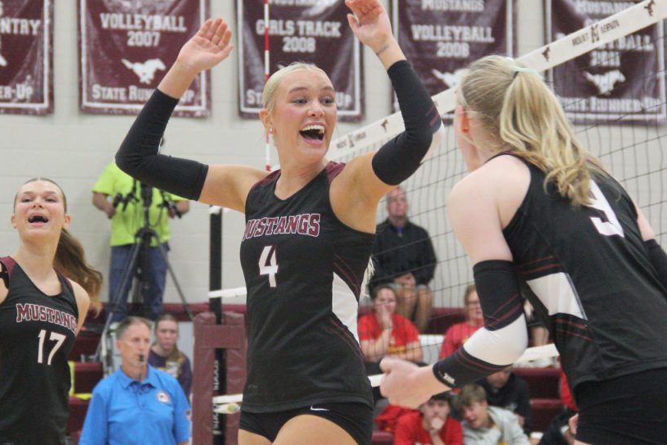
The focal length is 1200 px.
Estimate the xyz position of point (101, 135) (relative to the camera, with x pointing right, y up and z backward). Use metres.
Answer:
(-2.60, 0.97, -13.34)

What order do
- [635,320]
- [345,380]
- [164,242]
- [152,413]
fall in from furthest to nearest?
[164,242]
[152,413]
[345,380]
[635,320]

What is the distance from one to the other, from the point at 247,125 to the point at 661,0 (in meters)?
8.15

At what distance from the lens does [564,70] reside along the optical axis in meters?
14.0

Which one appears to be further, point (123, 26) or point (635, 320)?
point (123, 26)

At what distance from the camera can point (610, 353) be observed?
298 cm

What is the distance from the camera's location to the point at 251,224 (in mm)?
3984

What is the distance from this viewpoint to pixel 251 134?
44.9ft

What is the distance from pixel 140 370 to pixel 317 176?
4.38 metres

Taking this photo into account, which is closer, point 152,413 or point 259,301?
point 259,301

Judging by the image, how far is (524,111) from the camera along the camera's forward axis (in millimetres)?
3293

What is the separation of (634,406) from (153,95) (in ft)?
7.43

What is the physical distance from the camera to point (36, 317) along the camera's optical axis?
5.16 m

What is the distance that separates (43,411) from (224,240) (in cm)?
820

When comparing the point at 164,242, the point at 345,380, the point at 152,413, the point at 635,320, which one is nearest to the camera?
the point at 635,320

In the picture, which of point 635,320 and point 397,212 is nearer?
point 635,320

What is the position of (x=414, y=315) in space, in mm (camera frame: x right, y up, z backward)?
(809, -928, -12055)

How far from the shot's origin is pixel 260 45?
13.8m

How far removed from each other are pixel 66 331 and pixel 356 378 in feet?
6.45

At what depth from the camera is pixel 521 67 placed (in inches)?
133

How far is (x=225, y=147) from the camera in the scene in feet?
44.6

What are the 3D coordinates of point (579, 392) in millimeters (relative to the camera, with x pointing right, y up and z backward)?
(627, -432, -3079)

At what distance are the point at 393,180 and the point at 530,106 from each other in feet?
1.89
